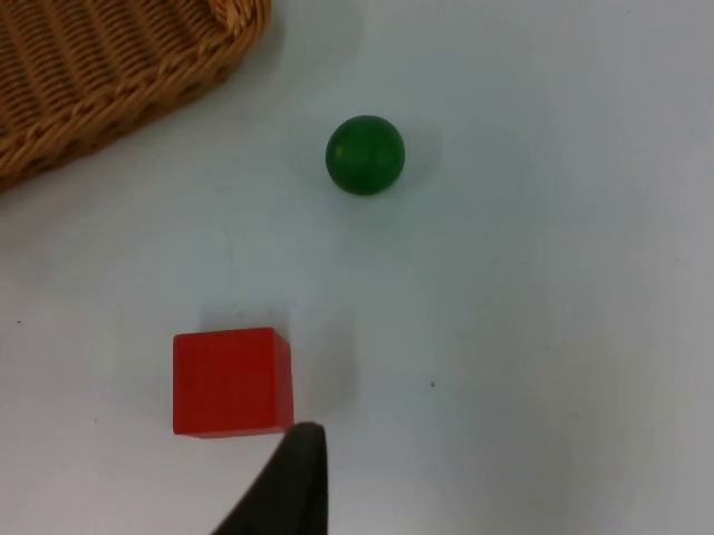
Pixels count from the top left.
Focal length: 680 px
Prompt: is the camera less than 10 cm away from the spot at (x=219, y=469)
Response: Nope.

Prompt: what's the real distance the spot at (x=710, y=321) to the spot at (x=245, y=304)
Use a full sentence.
Response: A string stretched from the spot at (x=710, y=321) to the spot at (x=245, y=304) would measure 25 cm.

Prompt: Between the spot at (x=219, y=469) and the spot at (x=632, y=64), what's the distance? Use a full sentence.
Response: The straight-line distance between the spot at (x=219, y=469) and the spot at (x=632, y=64) is 33 cm.

Prompt: When you look at this photo, can you tell me which of the two, the spot at (x=196, y=307) or the spot at (x=275, y=477), is positioned farther away from the camera that took it? Use a full sentence.
Response: Between the spot at (x=196, y=307) and the spot at (x=275, y=477), the object deeper in the scene is the spot at (x=196, y=307).

